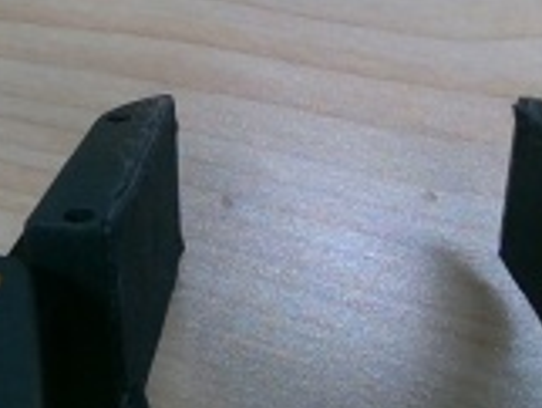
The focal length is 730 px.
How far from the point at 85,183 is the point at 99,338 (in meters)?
0.02

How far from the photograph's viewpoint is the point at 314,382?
11.0cm

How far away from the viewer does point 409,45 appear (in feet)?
0.45

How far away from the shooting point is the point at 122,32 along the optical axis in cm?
13.6

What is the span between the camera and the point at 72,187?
7.6 cm

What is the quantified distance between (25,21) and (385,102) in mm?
69

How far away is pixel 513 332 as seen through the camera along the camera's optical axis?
0.11m

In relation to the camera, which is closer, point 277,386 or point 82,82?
point 277,386

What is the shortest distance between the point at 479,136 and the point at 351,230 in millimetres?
30

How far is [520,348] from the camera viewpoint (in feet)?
0.37

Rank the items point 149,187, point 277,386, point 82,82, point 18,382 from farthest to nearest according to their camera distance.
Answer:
point 82,82 → point 277,386 → point 149,187 → point 18,382

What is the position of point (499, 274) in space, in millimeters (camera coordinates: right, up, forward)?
(37, -11, 118)

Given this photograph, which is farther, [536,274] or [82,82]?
[82,82]

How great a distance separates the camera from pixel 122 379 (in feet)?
0.25

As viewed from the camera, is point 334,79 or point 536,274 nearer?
point 536,274

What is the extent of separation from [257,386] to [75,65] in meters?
0.07

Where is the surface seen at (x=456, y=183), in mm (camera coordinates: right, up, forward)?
(32, 4, 125)

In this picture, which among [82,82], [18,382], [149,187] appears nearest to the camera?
[18,382]

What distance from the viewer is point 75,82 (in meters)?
0.13

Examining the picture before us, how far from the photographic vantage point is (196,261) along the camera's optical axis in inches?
4.62

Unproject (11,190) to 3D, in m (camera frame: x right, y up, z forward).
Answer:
(-0.042, 0.002, 0.121)

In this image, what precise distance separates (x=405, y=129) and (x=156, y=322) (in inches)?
2.48

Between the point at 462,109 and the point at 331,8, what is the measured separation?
0.03m
